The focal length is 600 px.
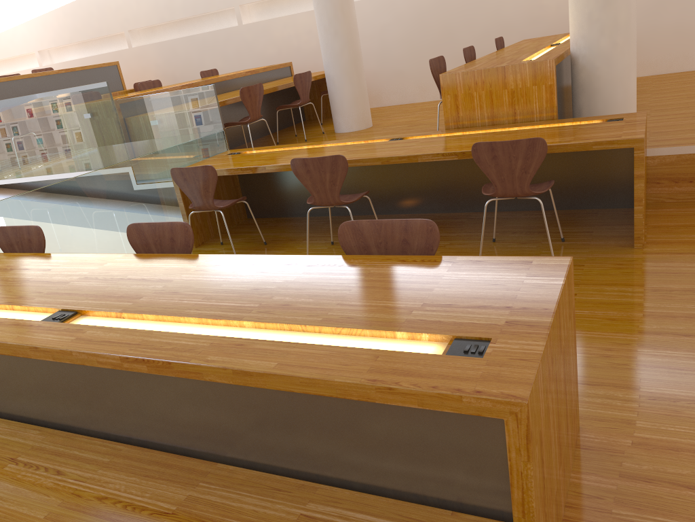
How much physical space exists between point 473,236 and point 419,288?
2.22 m

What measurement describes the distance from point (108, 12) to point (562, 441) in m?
10.2

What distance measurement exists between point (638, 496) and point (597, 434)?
28cm

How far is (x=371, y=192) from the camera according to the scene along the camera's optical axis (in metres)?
4.66

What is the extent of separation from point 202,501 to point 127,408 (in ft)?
1.36

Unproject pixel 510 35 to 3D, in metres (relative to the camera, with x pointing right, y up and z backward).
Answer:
(1.96, 2.71, -7.25)

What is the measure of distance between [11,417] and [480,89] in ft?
10.9

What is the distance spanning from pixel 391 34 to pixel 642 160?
5.43 m

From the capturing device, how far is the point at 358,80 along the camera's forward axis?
6398 millimetres

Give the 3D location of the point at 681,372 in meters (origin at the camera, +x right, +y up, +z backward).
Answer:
(1.21, -0.40, -2.18)

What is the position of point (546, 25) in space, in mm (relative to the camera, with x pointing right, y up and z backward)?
(2330, 2751, -7041)

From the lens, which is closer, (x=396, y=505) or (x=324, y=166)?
(x=396, y=505)

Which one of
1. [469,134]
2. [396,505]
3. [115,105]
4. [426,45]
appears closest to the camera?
[396,505]

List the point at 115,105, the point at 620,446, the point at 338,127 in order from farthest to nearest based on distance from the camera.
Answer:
the point at 338,127, the point at 115,105, the point at 620,446

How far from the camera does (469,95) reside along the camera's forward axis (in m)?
4.12

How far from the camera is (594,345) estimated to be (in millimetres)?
2436

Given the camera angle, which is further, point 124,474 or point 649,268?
point 649,268

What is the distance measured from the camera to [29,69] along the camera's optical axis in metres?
10.9

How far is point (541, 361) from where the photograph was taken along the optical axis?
1302 mm

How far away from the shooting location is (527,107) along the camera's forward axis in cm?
399

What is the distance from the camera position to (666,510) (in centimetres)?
162

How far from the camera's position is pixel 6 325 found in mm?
2032

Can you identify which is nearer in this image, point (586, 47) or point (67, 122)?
point (586, 47)
